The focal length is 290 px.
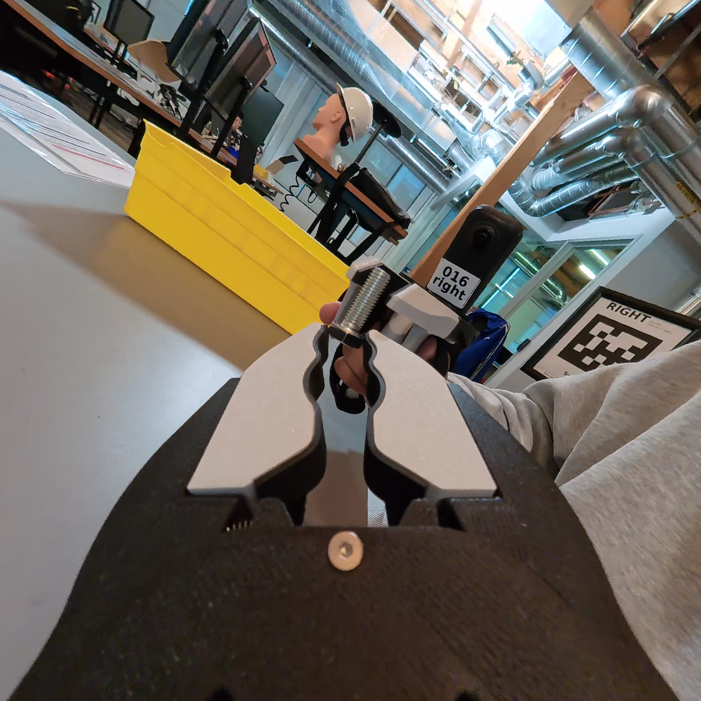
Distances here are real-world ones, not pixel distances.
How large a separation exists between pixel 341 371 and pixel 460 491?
185mm

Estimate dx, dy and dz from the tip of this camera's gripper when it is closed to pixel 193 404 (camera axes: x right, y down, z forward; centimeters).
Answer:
(-10.3, 4.5, 5.1)

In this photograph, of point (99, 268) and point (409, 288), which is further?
point (99, 268)

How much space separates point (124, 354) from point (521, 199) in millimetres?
4506

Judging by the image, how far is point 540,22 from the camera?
1865 millimetres

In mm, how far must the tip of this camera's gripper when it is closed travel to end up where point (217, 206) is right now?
284

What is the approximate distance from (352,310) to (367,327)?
26mm

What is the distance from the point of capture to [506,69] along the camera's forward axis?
3096 millimetres

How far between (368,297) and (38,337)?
183 mm

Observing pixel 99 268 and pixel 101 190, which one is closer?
pixel 99 268

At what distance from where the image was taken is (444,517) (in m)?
0.063

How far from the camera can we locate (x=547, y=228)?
3.902m

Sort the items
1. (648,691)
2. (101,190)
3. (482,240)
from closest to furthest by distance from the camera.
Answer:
(648,691), (482,240), (101,190)

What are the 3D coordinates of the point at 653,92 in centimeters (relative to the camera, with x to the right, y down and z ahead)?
(174.8, -148.7, 169.6)

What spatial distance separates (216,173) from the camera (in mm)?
469

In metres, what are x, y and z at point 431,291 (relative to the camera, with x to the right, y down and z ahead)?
(0.075, -0.054, 0.273)

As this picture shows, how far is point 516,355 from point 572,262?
68.73 inches

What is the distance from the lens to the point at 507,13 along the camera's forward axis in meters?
1.945

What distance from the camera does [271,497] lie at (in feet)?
0.215

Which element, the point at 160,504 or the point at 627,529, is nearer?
the point at 160,504

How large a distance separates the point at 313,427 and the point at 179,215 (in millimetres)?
371

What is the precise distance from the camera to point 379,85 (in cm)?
432.1

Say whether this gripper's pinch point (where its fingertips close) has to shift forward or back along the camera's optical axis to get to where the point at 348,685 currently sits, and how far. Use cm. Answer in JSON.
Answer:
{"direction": "back", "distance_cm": 10.7}

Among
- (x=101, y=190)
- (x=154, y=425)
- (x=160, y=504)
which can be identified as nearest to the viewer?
(x=160, y=504)

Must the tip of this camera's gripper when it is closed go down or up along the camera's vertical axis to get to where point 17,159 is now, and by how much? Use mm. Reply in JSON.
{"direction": "up", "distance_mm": 182}

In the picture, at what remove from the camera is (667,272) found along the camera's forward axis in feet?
8.043

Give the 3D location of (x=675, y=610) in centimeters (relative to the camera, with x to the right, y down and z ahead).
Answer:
(19.7, 15.8, 17.9)
